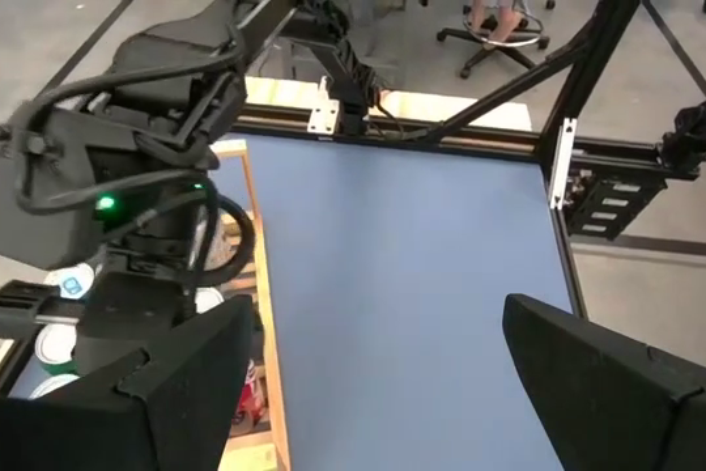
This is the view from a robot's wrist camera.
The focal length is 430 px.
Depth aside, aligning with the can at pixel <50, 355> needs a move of 30 cm left and 20 cm down.
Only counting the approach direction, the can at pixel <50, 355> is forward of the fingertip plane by 26 cm.
